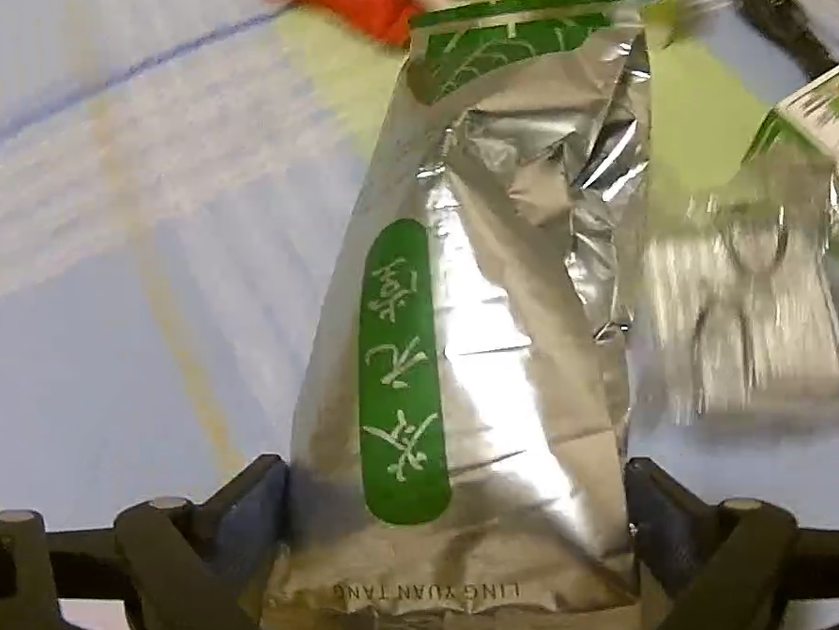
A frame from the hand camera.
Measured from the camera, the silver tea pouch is 11.6 centimetres away.
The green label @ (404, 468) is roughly 1.5 centimetres across.
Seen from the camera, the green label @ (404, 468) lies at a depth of 11.9 centimetres.
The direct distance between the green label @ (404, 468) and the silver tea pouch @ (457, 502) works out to 1.1 centimetres.
